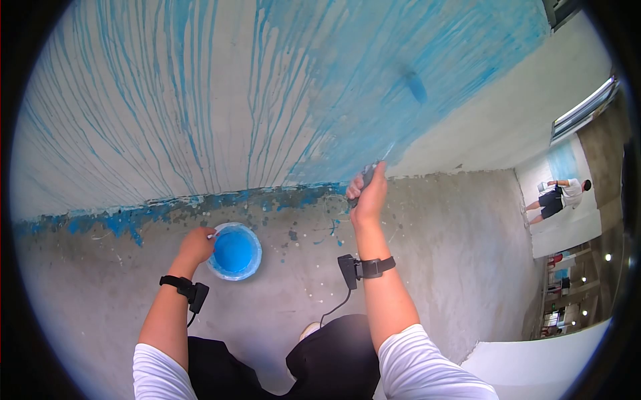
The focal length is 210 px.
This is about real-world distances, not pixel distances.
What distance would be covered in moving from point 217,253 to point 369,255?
498 mm

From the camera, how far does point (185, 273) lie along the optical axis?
0.307 m

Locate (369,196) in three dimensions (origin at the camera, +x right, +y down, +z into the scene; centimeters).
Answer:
(8.3, 1.3, 37.2)

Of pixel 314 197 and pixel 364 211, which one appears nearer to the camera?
pixel 364 211

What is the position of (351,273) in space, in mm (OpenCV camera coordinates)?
(55, 164, 378)

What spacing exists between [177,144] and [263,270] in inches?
20.69

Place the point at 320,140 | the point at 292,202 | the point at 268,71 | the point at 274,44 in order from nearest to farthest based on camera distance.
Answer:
the point at 274,44 < the point at 268,71 < the point at 320,140 < the point at 292,202

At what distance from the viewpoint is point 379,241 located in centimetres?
37.3

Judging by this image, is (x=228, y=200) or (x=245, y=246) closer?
(x=245, y=246)

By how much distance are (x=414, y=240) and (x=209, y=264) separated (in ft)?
3.255

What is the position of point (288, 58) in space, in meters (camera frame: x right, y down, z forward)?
(-0.054, -0.201, 0.265)

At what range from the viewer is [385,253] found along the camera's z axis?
1.205ft

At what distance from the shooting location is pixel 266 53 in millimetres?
245

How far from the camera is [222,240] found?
0.625m

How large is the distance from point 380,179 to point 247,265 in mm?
507

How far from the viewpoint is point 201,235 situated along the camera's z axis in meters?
0.404

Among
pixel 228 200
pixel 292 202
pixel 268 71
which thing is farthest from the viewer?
pixel 292 202

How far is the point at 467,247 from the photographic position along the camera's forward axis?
4.234 feet

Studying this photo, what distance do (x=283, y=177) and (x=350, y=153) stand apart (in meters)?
0.247

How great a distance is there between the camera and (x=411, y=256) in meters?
0.988

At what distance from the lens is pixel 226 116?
34.8cm

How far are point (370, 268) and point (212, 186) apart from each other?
0.565m
